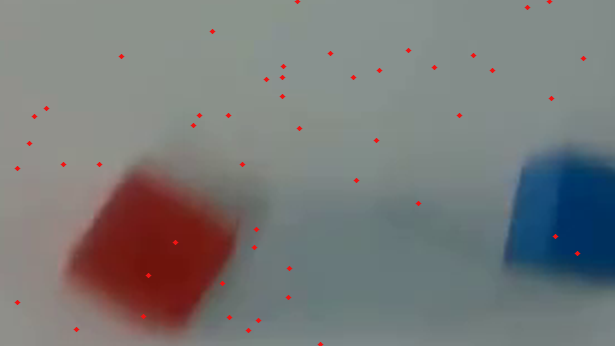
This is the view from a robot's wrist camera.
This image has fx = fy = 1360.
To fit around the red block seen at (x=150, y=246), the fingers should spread 30 millimetres.
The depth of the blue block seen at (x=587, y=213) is 323 millimetres.
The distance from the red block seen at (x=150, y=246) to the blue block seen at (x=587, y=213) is 103 millimetres.
